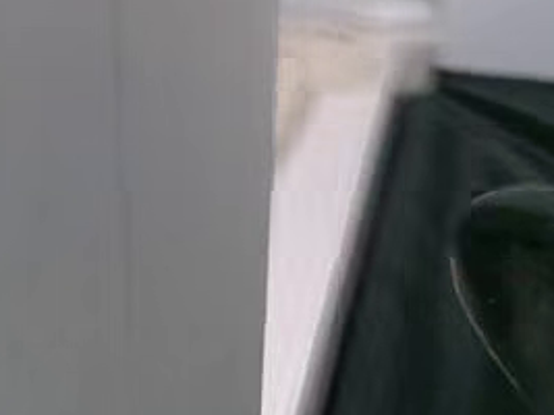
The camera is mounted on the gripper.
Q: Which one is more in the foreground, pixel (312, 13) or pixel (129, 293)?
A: Pixel (129, 293)
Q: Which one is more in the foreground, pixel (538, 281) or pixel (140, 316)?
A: Pixel (140, 316)
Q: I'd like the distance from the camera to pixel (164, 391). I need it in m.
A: 0.066 m
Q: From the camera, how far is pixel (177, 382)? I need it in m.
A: 0.067 m
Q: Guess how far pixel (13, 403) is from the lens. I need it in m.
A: 0.059 m
